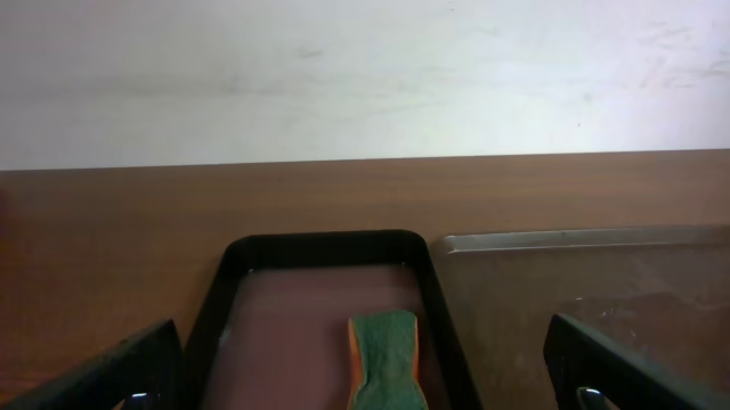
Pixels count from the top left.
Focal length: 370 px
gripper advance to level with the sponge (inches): 5.4
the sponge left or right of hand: right
